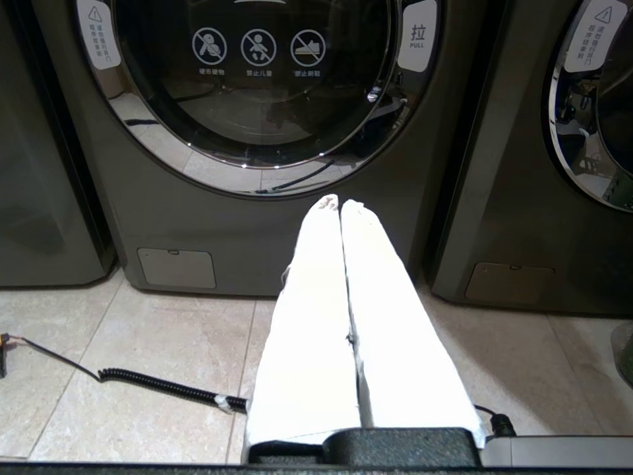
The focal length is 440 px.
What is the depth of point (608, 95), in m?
0.657
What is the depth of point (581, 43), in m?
0.615
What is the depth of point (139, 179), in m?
0.805
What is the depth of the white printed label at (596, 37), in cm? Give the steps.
Actual size ≈ 5.4 cm
Edge pixels: (576, 28), (610, 44)
Apparent size = √((610 − 576)² + (44 − 28)²) = 38 px
Distance = focal length × actual size / apparent size = 440 × 5.4 / 38 = 62.5 cm
